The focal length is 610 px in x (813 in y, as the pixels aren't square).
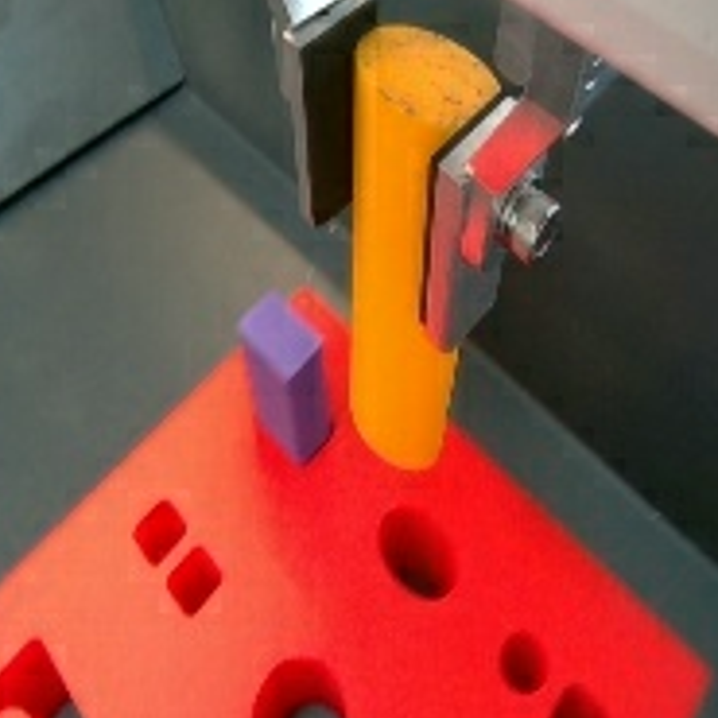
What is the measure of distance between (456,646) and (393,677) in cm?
2.6

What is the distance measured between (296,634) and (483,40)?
0.232 metres

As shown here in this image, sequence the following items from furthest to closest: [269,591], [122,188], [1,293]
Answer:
[122,188], [1,293], [269,591]

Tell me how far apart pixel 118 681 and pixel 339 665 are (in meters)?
0.086

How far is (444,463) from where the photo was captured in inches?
10.89

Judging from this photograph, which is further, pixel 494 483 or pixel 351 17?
pixel 494 483

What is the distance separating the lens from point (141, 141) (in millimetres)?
473

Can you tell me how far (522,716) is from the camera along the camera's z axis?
0.225 m

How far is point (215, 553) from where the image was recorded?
25.9 cm

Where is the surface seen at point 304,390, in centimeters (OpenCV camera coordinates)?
(-2.2, 1.0, 25.0)

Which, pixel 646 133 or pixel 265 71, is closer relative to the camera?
pixel 646 133

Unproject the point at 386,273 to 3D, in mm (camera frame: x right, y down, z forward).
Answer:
(7, -16, 153)

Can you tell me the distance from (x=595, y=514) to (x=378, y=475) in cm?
12.5

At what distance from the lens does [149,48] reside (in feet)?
1.605

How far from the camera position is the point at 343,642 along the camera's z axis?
240mm

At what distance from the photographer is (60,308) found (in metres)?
0.394

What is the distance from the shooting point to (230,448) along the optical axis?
283 millimetres

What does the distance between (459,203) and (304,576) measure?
0.170 meters

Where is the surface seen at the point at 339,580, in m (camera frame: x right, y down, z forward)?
(-0.008, 0.069, 0.252)

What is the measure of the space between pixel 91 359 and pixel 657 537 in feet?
1.093

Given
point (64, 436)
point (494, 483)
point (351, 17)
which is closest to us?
point (351, 17)

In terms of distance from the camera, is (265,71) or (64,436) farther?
(265,71)

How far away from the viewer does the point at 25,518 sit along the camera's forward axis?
32.4cm
